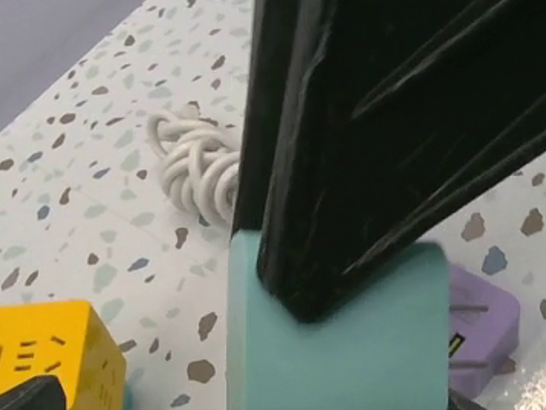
Question: Picture this frame reflected across its vertical center line. On which side of the yellow cube located at [58, 338], right or left, does the teal socket block located at [360, 374] land?
[a] right
[b] left
Answer: [b]

Question: Suppose the yellow cube located at [58, 338] and the teal socket block located at [360, 374] were aligned directly in front of the lens, one behind the other. Which would hide the other, the teal socket block located at [360, 374] or the yellow cube located at [58, 338]?
[a] the teal socket block
[b] the yellow cube
Answer: [a]

Question: If the camera image is displayed rotated a half-turn, which side, right or left, would the yellow cube located at [58, 338] be on relative to the teal socket block located at [360, 374]?
[a] left
[b] right
Answer: [b]

